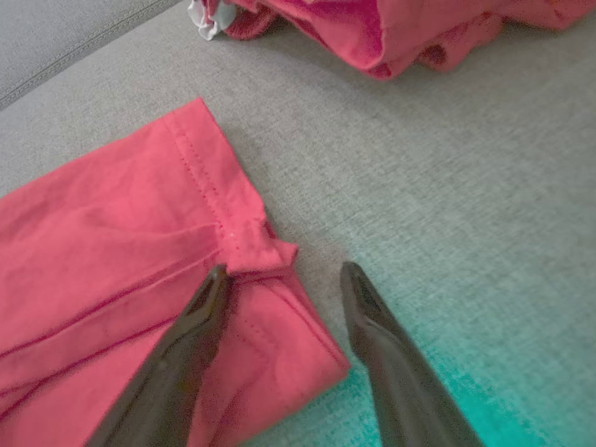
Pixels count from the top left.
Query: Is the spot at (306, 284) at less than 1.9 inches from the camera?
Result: No
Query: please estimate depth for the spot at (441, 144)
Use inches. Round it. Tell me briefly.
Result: Looks like 5 inches.
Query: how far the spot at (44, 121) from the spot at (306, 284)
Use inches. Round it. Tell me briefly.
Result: It comes to 8 inches.
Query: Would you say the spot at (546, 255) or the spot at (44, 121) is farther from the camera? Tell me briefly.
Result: I think the spot at (44, 121).
